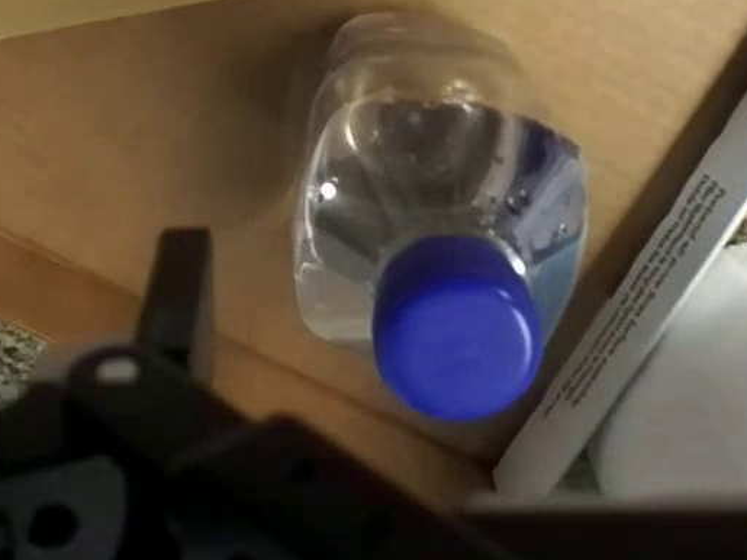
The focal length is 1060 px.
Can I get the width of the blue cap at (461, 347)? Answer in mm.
Somewhere near 30 mm.
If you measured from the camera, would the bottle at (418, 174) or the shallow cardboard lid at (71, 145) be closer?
That would be the bottle.
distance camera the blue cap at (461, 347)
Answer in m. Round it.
Roughly 0.19 m.
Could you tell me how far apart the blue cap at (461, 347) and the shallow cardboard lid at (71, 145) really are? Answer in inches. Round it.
Best guess: 8 in.
